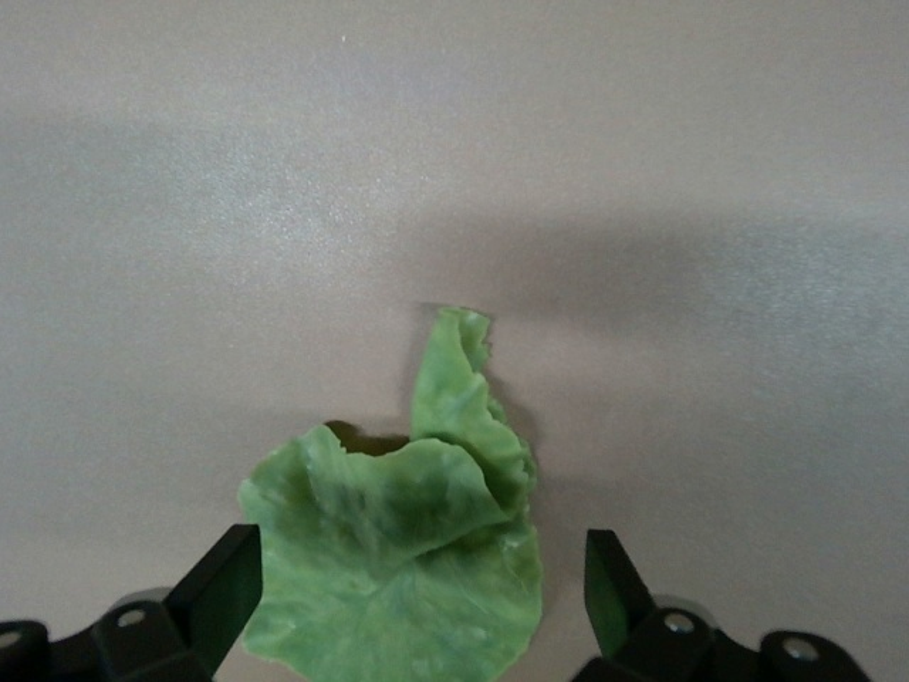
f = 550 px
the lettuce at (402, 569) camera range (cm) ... 18
